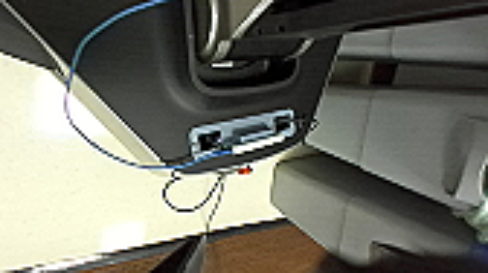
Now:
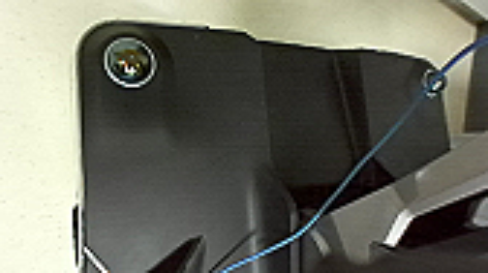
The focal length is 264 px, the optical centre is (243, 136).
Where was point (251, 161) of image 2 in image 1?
out of view
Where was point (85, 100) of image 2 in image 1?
out of view
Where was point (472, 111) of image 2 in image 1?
out of view
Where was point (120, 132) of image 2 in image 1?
out of view
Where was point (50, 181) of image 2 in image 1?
out of view
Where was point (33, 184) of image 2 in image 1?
out of view
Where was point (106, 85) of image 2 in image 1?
out of view
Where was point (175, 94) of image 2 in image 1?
out of view
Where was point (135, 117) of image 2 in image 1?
out of view
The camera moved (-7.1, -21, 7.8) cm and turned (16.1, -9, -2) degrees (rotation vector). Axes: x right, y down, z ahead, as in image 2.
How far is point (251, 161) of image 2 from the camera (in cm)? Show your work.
Match in image 1: out of view, so can't triangulate
Depth by eye ≈ 33.5 cm
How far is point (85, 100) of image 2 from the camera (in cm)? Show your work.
Match in image 1: out of view, so can't triangulate
Depth by eye ≈ 27.8 cm
